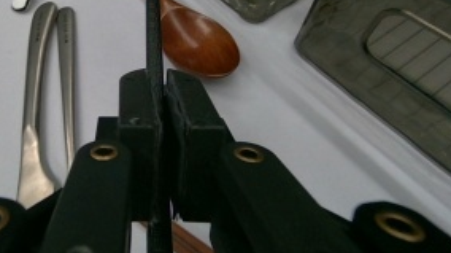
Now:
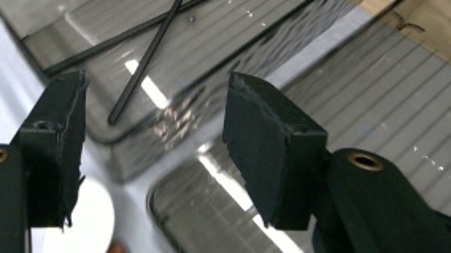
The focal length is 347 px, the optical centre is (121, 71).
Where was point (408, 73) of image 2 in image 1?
out of view
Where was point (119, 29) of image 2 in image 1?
out of view
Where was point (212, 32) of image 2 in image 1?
out of view
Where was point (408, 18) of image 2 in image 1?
out of view
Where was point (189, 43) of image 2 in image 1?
out of view
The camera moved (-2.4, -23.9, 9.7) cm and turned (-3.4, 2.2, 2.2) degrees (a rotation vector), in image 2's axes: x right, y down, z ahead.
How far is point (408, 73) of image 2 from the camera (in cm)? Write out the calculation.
Same point in image 1: out of view, so can't triangulate
Depth: about 24.4 cm
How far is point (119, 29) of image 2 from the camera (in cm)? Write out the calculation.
Same point in image 1: out of view, so can't triangulate
Depth: about 28.8 cm
